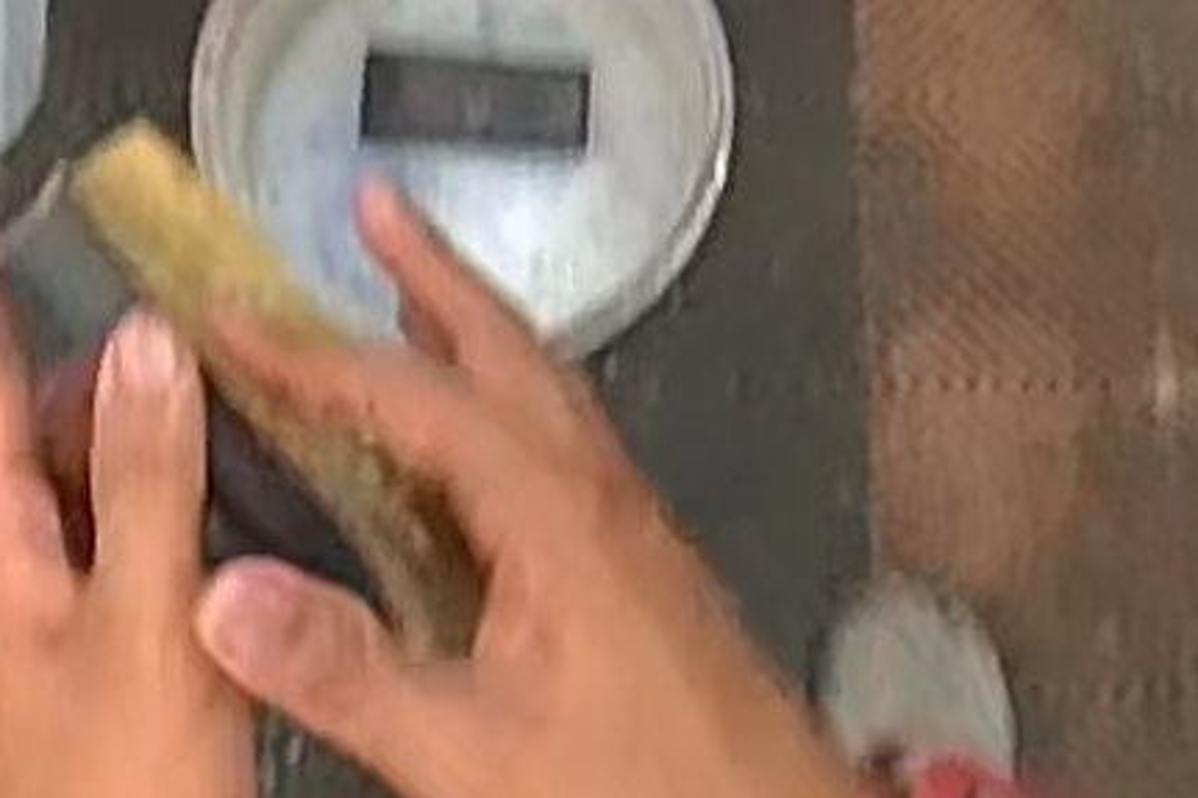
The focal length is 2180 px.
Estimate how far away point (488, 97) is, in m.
1.35
